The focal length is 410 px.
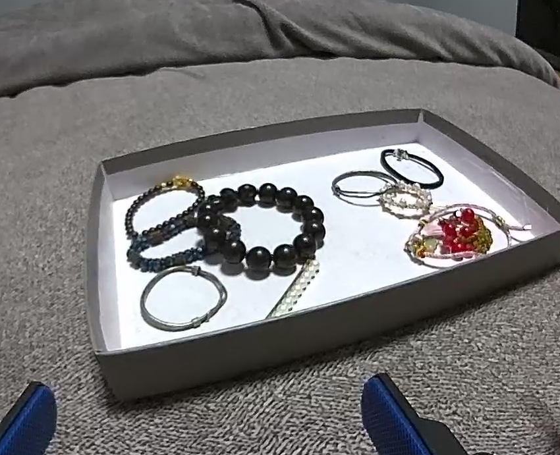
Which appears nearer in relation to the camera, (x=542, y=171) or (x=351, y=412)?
(x=351, y=412)

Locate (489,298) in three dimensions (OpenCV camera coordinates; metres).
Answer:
(0.121, 0.036, 0.208)

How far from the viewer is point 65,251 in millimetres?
238

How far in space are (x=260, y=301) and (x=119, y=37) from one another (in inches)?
23.98

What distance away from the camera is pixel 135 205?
0.282 m

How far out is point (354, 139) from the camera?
350 mm

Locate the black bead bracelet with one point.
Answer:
[263,229]

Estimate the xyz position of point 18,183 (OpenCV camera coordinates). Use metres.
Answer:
(-0.238, -0.047, 0.319)

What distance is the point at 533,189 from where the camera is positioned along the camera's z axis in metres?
0.258

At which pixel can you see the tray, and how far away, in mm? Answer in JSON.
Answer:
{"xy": [342, 329], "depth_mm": 172}

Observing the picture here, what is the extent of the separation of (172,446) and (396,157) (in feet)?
0.948

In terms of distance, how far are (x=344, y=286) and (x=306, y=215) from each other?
0.058 m

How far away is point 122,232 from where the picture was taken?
0.259m

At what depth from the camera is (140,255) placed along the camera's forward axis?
0.772ft

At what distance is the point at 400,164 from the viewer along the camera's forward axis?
1.100 feet

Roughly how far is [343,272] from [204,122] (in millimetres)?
261

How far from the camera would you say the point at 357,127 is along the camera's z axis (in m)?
0.346

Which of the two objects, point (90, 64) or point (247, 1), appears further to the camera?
point (247, 1)

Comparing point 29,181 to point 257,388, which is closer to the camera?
point 257,388
